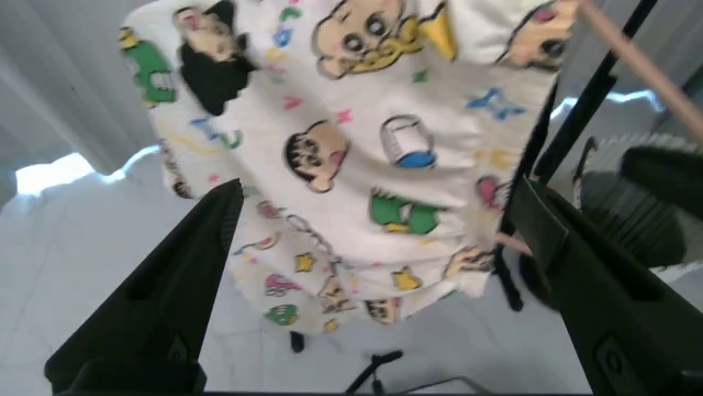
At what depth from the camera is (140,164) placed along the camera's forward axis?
1.526 m

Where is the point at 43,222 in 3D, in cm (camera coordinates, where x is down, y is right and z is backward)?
(8.5, -117.3, -135.6)

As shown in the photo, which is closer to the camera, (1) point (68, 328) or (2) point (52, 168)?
(1) point (68, 328)

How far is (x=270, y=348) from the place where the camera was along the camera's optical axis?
111.3cm

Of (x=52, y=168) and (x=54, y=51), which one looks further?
(x=52, y=168)

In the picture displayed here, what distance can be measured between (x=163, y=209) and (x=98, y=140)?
1.180ft

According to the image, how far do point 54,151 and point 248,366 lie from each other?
112.9cm

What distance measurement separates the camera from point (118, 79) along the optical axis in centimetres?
127.2

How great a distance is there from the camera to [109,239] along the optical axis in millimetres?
1322

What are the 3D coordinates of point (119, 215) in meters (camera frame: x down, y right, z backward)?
(0.057, -0.895, -1.381)

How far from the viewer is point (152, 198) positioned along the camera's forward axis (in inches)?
56.15

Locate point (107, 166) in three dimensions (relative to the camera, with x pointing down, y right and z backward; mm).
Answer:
(-138, -989, -1448)

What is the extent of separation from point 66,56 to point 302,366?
1.239m

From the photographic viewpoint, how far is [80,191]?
143.7 cm

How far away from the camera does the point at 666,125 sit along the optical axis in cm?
150.1

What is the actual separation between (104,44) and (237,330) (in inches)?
40.45

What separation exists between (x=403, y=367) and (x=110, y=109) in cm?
139.9

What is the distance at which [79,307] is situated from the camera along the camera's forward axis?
3.875 feet

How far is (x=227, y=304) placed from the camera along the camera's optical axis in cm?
118.6

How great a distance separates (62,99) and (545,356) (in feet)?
5.754

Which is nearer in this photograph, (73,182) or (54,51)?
(54,51)
